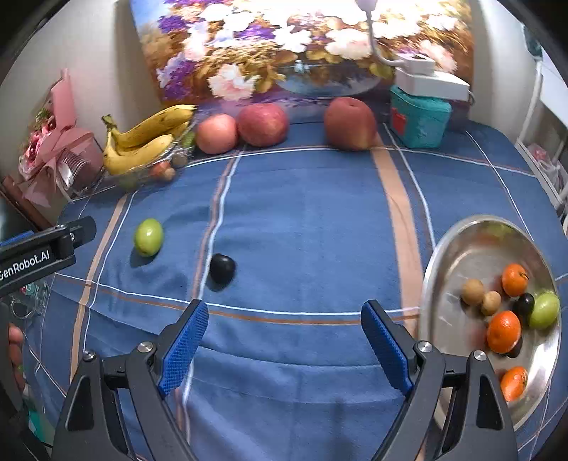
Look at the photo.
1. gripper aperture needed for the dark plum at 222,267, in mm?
roughly 25 millimeters
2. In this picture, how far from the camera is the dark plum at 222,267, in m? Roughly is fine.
roughly 0.20 meters
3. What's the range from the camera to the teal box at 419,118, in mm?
roughly 219 millimeters
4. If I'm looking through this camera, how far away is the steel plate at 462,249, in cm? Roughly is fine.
roughly 16 centimeters
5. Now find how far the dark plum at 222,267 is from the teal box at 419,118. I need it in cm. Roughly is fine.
roughly 31 centimeters
